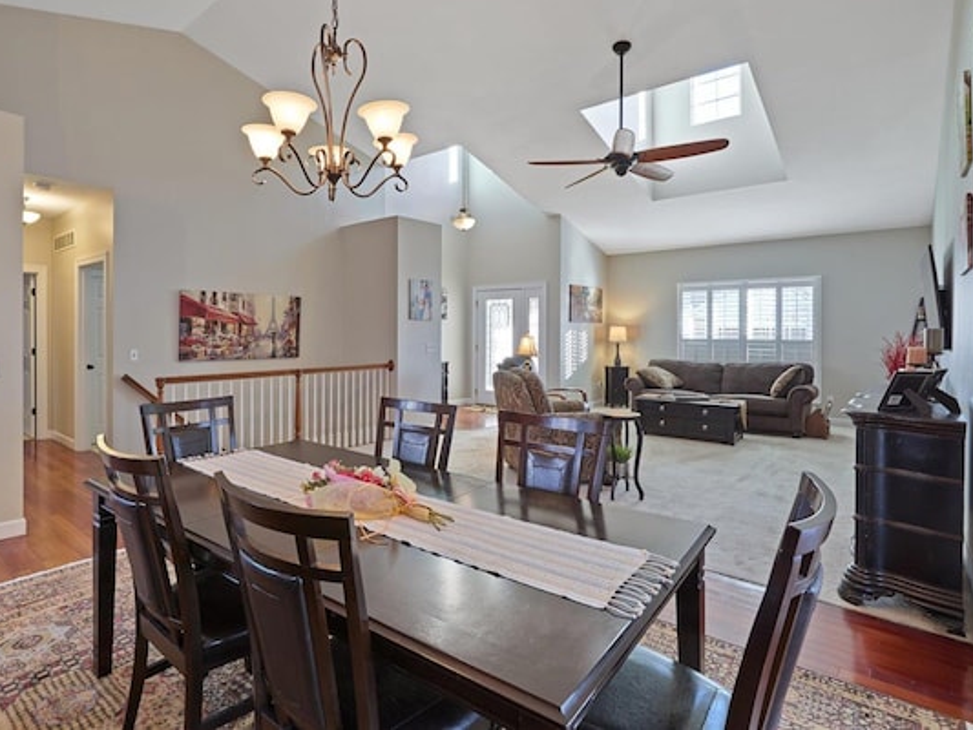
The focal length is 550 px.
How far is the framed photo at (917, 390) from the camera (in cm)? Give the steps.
Opposite edges: (878, 405), (956, 405)
True size ≈ 38.7 cm
Apparent size = 956 − 878 = 78 px
Distance = focal length × true size ÷ apparent size = 550 × 38.7 ÷ 78 = 272.9 cm
